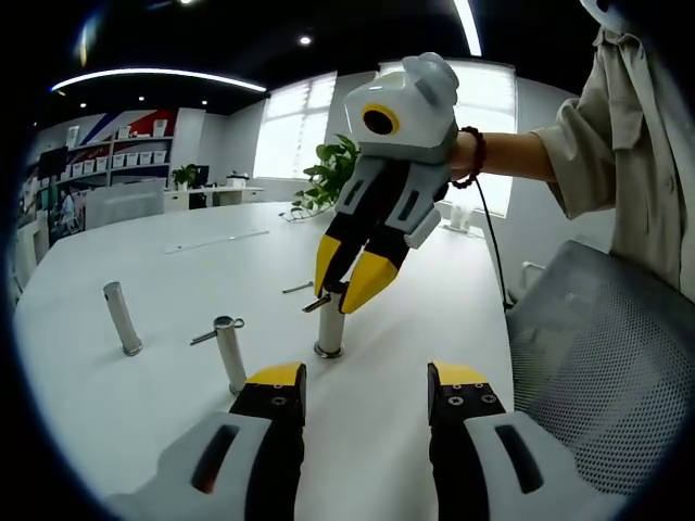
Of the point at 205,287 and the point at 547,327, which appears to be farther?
the point at 205,287

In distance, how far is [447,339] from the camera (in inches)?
9.47

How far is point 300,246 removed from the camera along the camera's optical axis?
1.610 ft

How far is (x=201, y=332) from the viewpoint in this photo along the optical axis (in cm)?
17.9

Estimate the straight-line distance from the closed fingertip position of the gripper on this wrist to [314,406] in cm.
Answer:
6.1

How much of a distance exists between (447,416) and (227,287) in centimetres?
29.9

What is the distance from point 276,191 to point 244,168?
1229 mm

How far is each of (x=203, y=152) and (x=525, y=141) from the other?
5.84 m

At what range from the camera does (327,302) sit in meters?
0.16

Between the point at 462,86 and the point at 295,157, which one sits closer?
the point at 462,86

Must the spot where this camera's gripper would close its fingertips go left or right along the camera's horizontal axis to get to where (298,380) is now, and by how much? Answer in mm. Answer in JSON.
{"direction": "left", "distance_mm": 31}

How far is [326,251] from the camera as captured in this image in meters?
0.17

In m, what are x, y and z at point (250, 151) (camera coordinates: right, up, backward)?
(-2.182, 2.201, -3.676)

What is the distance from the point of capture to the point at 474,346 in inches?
8.97

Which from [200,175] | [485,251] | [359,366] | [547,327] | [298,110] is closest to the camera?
[359,366]

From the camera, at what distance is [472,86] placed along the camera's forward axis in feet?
5.76

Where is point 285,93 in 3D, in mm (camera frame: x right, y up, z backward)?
(-1385, 3044, -3079)

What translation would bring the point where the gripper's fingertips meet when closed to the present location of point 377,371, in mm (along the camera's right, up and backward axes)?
(9, -34, -67)

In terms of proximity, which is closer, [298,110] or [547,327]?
[547,327]

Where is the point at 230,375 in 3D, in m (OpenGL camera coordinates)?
(-0.089, -0.074, -0.123)

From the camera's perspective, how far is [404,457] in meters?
0.10

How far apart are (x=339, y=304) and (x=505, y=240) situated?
2416 mm

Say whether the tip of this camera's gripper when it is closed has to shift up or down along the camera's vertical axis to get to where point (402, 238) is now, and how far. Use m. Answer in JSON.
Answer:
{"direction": "up", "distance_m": 0.076}

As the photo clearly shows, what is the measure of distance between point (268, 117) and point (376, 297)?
4.47 metres

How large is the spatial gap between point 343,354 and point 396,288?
17.9cm

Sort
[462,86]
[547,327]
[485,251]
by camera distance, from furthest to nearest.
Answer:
[462,86], [485,251], [547,327]

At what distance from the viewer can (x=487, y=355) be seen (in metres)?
0.21
